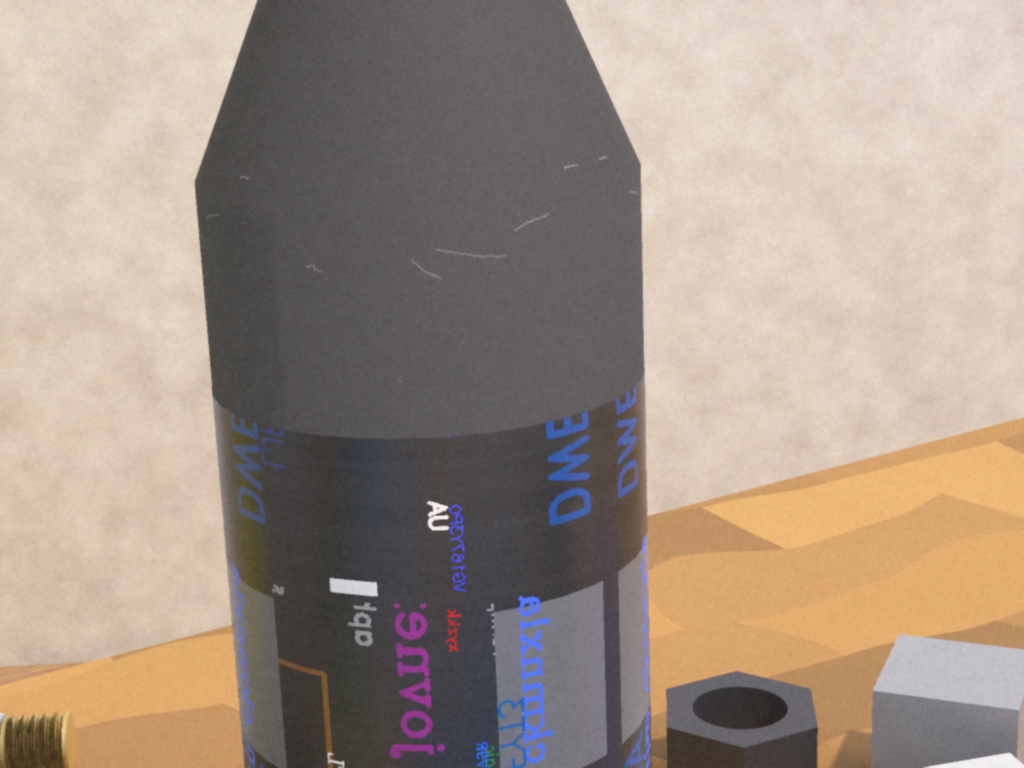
distant one of point x=233, y=754, point x=473, y=92:
Point x=233, y=754
distant one of point x=860, y=695, point x=111, y=431:
Point x=111, y=431
distant one of point x=581, y=672, point x=78, y=249:
Point x=78, y=249
point x=706, y=586 z distance from camera:
24.0 in
point x=581, y=672 to point x=111, y=431 straight line:
93.3 in
